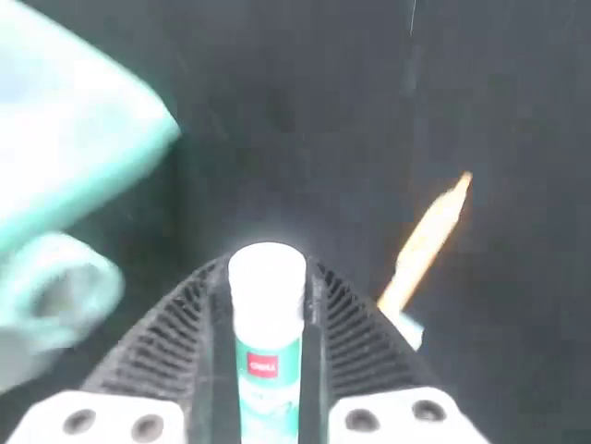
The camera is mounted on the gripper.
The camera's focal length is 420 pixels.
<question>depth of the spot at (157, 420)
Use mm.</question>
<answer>75 millimeters, roughly.</answer>
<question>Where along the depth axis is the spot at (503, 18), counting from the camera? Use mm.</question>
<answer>Its depth is about 247 millimeters.</answer>
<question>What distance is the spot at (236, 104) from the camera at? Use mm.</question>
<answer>236 millimeters.</answer>
